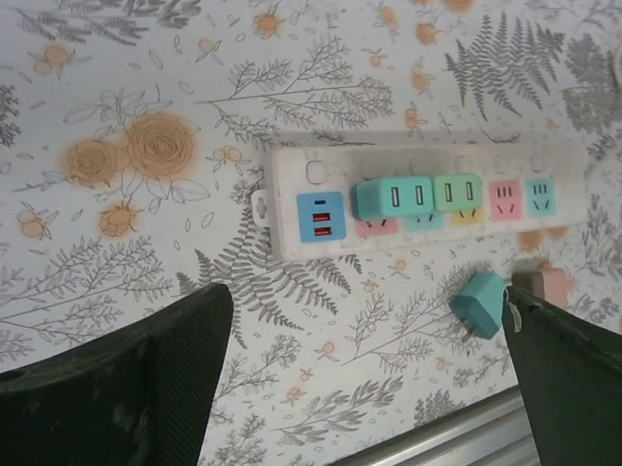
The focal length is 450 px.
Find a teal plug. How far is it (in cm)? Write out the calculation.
Location: (476, 305)
Edge pixels: (466, 324), (504, 285)
Span in the image = √((504 − 466)² + (324 − 285)²) = 54 px
Real span ≈ 4.8 cm
Depth = focal length × real span ÷ span in the image = 450 × 4.8 ÷ 54 = 40.0 cm
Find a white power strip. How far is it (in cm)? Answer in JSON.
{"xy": [309, 179], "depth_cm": 30.9}
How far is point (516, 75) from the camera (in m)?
0.431
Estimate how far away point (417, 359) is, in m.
0.380
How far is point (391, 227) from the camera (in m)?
0.336
